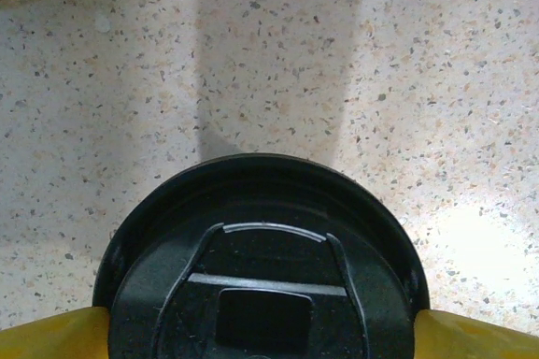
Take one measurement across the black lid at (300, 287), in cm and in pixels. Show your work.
Real span ~ 8.6 cm
Edge pixels: (95, 287), (426, 287)
Span in pixels = 426 - 95 = 331 px
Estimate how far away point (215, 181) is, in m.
0.093
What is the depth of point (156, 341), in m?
0.086
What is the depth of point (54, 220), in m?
0.185
